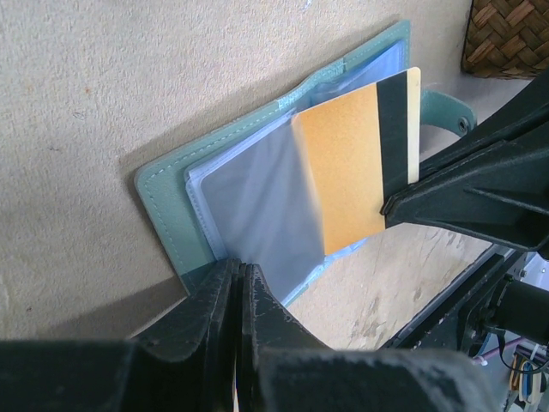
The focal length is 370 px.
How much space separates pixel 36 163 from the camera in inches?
3.81

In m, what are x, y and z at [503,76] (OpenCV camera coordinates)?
(0.154, -0.087, 0.254)

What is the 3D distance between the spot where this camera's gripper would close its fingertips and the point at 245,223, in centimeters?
1.8

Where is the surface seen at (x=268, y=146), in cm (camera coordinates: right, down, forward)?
(-0.3, -2.4, 14.7)

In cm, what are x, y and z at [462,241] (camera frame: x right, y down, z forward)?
(18.1, 3.4, 36.4)

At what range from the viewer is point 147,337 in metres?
0.07

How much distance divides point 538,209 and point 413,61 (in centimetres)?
10.2

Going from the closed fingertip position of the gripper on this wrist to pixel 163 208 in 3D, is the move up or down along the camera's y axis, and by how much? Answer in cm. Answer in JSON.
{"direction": "up", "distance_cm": 2.4}

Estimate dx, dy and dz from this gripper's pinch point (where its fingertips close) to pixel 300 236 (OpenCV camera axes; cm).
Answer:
(2.6, -1.1, 2.8)

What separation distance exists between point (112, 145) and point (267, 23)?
73mm

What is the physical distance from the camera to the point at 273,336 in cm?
7.6

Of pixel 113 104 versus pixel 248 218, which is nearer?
pixel 113 104

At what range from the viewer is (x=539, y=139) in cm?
16.2

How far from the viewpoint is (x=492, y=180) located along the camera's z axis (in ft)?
0.58

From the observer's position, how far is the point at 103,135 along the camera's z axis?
10.7 cm

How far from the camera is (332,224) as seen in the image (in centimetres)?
18.4

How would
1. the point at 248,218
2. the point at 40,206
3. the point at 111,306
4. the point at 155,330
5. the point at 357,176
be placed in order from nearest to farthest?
the point at 155,330 → the point at 40,206 → the point at 111,306 → the point at 248,218 → the point at 357,176

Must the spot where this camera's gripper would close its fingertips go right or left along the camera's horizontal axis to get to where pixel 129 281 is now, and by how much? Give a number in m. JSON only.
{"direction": "left", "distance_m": 0.037}

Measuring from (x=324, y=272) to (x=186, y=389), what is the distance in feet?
0.55

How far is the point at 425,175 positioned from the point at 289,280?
84 mm

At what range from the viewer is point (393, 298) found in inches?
11.31

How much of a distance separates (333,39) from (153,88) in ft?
0.29

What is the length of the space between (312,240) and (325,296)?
5.1cm

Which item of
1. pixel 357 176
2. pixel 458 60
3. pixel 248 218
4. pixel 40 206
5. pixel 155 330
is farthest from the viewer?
pixel 458 60

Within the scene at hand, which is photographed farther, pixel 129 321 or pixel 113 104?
pixel 129 321

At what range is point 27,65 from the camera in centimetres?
9.0

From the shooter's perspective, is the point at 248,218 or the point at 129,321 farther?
the point at 248,218
